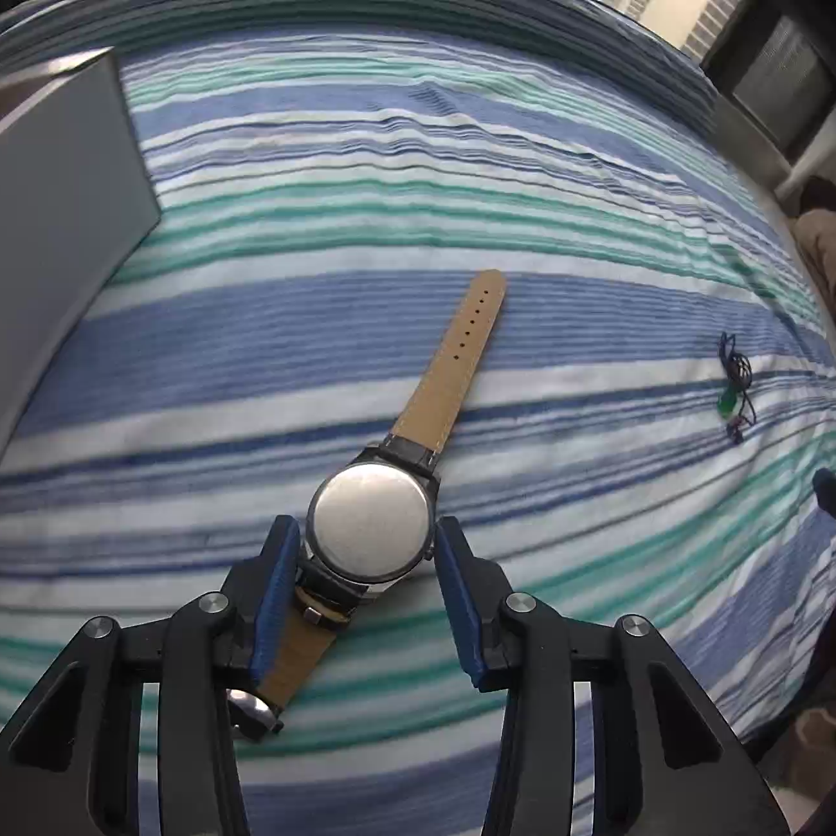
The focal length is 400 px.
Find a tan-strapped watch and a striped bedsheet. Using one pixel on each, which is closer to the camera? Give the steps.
Tan-strapped watch: pixel (372, 515), depth ~ 10.2 cm
Striped bedsheet: pixel (336, 178), depth ~ 18.1 cm
Compare the depths: 10.2 < 18.1
Closer: tan-strapped watch
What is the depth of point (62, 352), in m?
0.139
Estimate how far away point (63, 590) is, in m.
0.112
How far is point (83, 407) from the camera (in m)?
0.133
